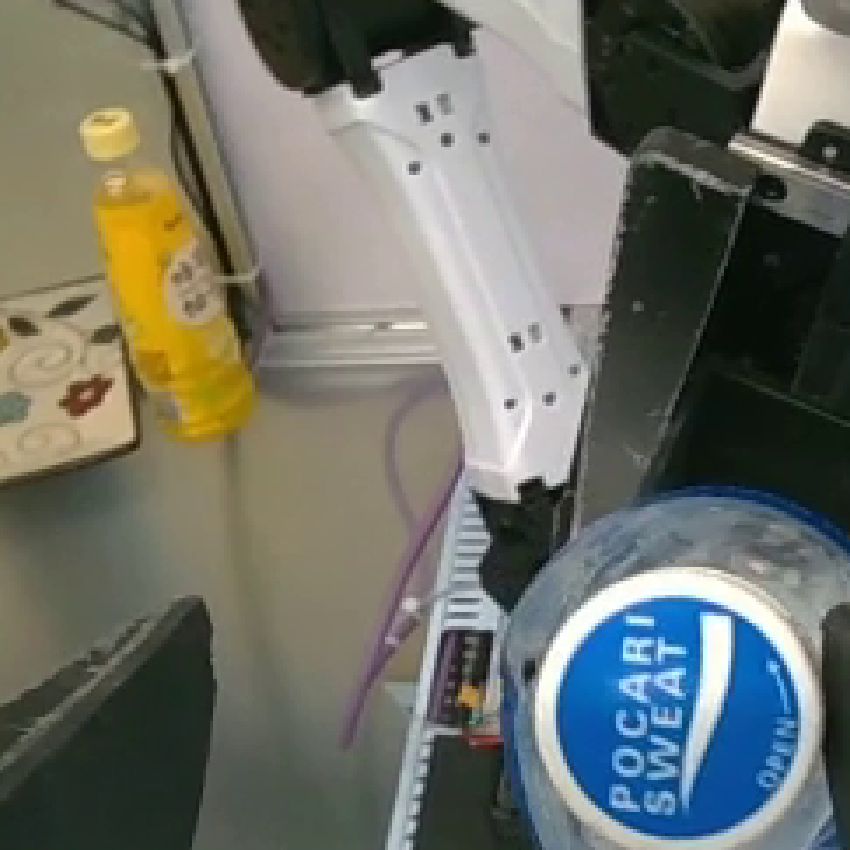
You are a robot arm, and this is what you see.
### How wide do my fingers need to spread to hold the yellow-labelled bottle near (x=197, y=376)?
about 0.061 meters

### What is the longest measurement of the yellow-labelled bottle near (x=197, y=376)?
about 0.217 meters

### Which is closer: the blue-labelled bottle near (x=662, y=645), the yellow-labelled bottle near (x=197, y=376)?
the blue-labelled bottle

